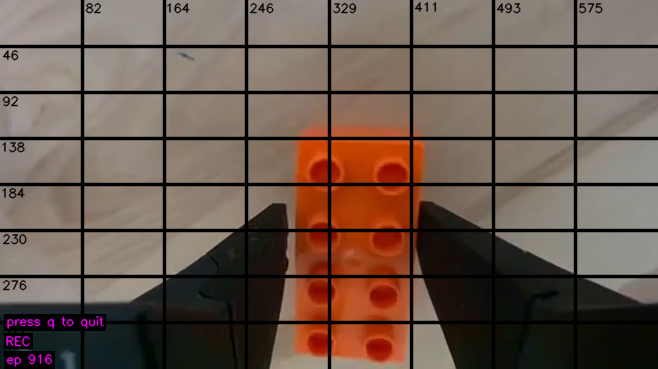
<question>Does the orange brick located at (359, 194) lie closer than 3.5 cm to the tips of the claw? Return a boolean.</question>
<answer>True</answer>
